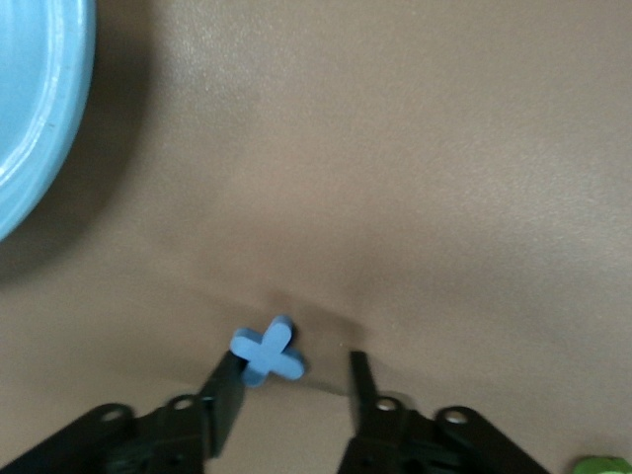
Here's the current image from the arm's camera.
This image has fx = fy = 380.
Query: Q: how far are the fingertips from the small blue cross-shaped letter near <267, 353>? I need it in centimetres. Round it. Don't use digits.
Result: Three centimetres.
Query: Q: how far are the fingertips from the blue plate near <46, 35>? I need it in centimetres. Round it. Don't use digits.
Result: Sixteen centimetres.
